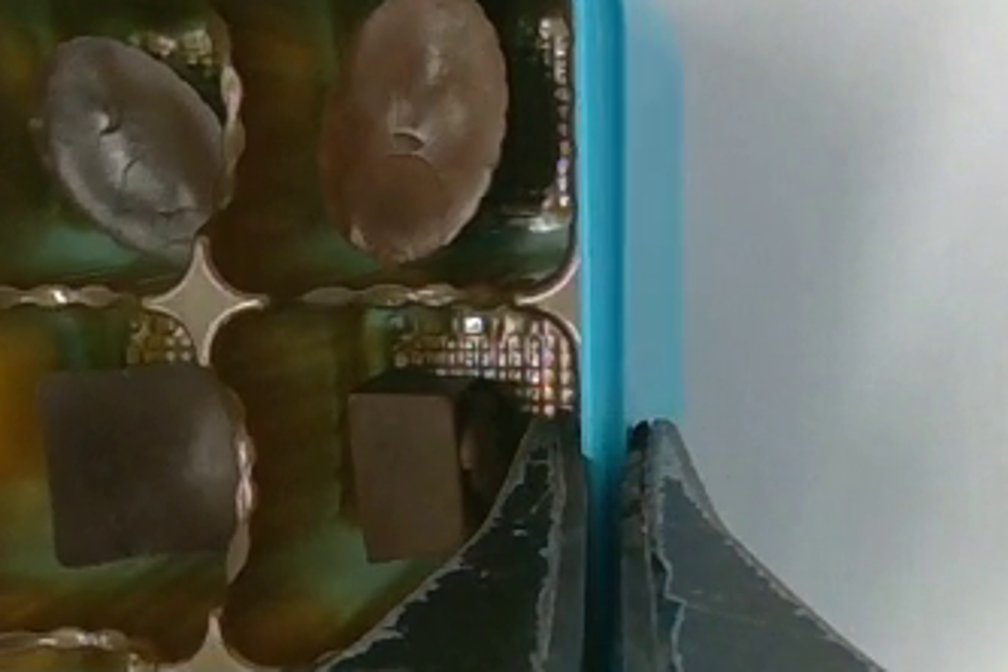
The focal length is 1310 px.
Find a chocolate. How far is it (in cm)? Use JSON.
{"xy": [410, 140], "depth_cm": 15.7}
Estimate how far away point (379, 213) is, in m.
0.159
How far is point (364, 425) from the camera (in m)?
0.166
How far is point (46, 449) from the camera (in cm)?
17.0
